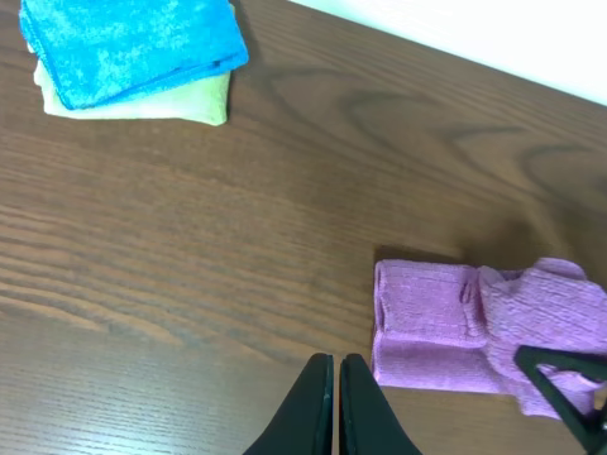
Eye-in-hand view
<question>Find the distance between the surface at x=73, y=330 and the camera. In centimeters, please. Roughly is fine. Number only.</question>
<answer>33</answer>
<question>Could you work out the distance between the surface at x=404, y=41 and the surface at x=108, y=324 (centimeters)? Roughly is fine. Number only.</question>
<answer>40</answer>
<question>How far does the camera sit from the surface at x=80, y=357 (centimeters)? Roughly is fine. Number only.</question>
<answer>33</answer>
